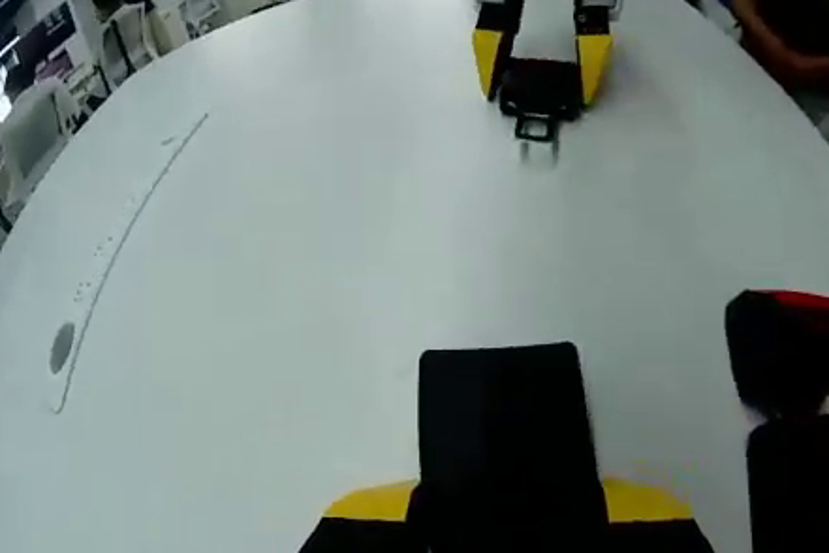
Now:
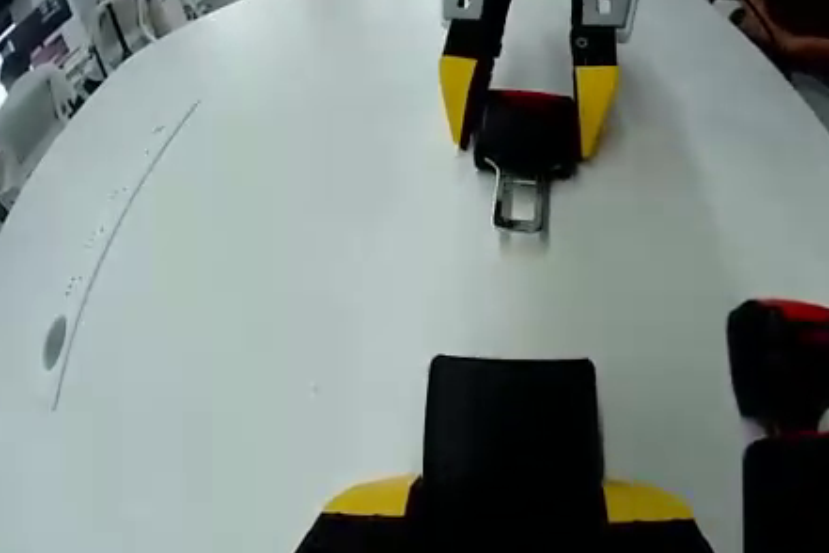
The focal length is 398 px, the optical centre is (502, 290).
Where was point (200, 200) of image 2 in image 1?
[210, 207]
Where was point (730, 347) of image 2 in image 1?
[728, 335]
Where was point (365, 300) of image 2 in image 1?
[374, 299]
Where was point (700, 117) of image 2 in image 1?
[696, 122]
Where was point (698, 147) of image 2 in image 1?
[695, 151]
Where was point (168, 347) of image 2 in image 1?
[178, 347]
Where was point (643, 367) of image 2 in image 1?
[645, 360]
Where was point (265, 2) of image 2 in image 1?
[271, 19]
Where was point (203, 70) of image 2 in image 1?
[211, 83]
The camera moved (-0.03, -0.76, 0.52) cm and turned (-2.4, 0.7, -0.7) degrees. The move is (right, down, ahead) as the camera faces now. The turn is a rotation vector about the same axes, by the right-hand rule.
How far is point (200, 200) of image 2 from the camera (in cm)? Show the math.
In image 1: (210, 207)
Lens distortion: too large to triangulate
Depth ~ 19.4 cm
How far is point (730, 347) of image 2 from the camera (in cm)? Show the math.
In image 1: (728, 335)
Lens distortion: too large to triangulate
Depth ~ 14.4 cm
